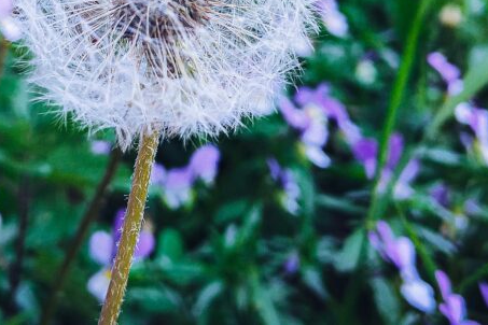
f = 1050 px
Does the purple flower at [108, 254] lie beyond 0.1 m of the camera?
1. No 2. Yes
2

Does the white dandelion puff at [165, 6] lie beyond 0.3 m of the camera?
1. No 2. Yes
1

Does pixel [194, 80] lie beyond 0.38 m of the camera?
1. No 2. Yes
1

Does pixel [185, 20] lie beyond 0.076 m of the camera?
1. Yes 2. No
1

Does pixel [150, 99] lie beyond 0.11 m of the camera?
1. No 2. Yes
2

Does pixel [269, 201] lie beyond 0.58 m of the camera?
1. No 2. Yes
1

